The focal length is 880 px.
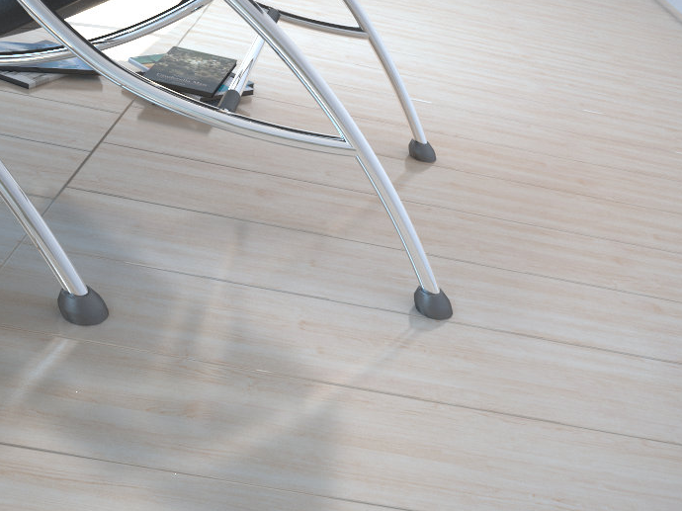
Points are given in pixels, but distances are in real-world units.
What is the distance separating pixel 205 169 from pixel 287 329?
0.63m

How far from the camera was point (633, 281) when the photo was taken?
193 cm

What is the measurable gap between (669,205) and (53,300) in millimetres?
1655

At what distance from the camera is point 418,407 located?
4.60 ft

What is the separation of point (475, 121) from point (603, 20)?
6.91 ft

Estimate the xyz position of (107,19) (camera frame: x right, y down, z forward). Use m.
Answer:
(-0.75, -0.76, 2.86)

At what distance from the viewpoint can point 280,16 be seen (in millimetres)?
2165

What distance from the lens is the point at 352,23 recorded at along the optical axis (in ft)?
11.2

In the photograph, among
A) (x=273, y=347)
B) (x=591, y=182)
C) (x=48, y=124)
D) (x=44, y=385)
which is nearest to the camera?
(x=44, y=385)

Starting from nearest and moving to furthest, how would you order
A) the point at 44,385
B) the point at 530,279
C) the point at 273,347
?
1. the point at 44,385
2. the point at 273,347
3. the point at 530,279

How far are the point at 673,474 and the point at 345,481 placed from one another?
54 cm

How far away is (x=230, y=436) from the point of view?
4.16 feet

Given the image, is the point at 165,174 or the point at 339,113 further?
the point at 165,174

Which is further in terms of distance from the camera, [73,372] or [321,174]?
[321,174]

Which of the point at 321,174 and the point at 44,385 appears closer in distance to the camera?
the point at 44,385

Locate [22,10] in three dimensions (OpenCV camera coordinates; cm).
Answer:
(-53, -41, 148)

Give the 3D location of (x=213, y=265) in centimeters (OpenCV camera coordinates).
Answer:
(-24, 2, 167)

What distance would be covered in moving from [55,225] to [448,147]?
1.15 metres

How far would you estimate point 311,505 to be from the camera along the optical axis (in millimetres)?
1179

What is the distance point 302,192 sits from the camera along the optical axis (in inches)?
79.3

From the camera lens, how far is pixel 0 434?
1.19 m

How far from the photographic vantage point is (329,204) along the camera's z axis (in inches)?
78.2

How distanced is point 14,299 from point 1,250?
16cm
